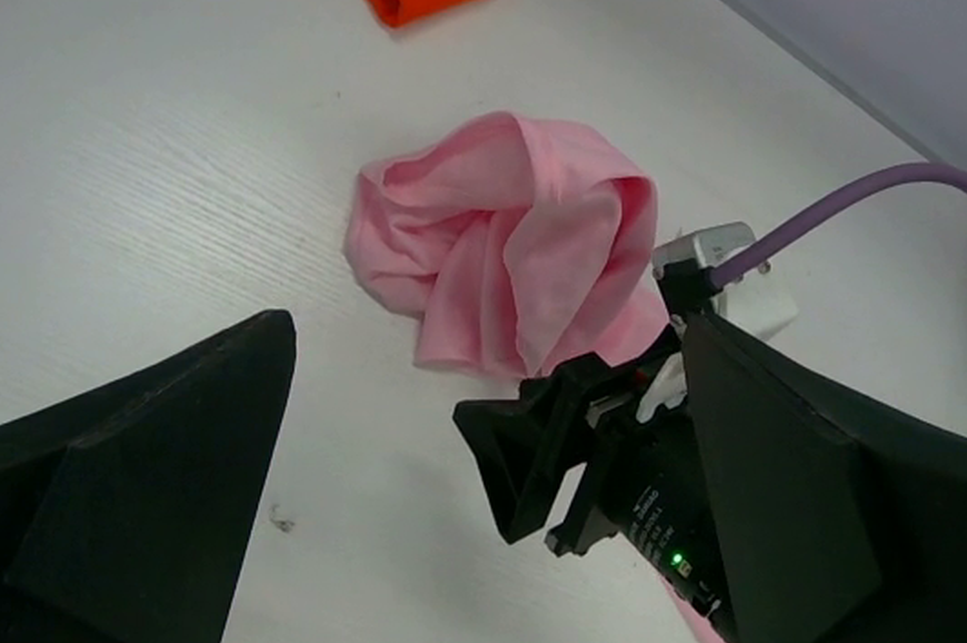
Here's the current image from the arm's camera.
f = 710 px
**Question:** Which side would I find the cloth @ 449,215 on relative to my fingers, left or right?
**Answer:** left

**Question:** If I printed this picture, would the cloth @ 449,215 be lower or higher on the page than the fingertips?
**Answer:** higher

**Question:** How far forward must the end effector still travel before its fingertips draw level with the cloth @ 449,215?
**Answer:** about 0.210 metres

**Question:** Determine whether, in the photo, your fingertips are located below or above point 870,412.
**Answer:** above

